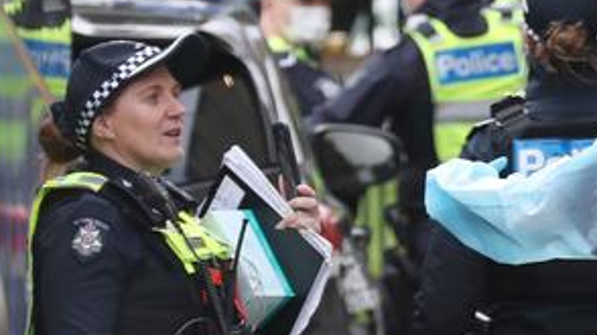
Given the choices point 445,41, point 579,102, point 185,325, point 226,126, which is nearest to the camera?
point 185,325

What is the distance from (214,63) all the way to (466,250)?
863 millimetres

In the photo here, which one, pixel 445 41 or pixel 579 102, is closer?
pixel 579 102

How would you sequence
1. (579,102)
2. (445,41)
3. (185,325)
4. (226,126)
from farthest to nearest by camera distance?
1. (445,41)
2. (226,126)
3. (579,102)
4. (185,325)

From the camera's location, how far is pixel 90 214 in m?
11.0

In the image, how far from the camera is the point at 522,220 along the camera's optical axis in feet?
35.9

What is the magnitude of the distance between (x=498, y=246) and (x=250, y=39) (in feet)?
21.1

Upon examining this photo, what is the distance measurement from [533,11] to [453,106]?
7150 mm

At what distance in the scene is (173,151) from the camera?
37.8 feet

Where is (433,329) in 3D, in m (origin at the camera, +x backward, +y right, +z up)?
(-13.29, 0.30, -0.36)

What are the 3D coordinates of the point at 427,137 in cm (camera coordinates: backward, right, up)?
(-2040, 44, 10)

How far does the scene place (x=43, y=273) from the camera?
1106 cm

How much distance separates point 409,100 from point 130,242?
9.28 metres

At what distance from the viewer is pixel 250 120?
16647mm

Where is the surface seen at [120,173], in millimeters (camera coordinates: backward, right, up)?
(-11329, -338, -12)

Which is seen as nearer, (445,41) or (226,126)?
(226,126)

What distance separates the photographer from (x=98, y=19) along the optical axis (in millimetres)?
17142

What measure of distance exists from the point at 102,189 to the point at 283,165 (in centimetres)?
518

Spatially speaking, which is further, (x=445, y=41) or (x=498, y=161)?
(x=445, y=41)

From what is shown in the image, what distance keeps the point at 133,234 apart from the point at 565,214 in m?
0.82

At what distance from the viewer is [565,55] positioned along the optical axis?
42.6 ft

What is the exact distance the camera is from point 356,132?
1816cm

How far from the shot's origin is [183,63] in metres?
11.7
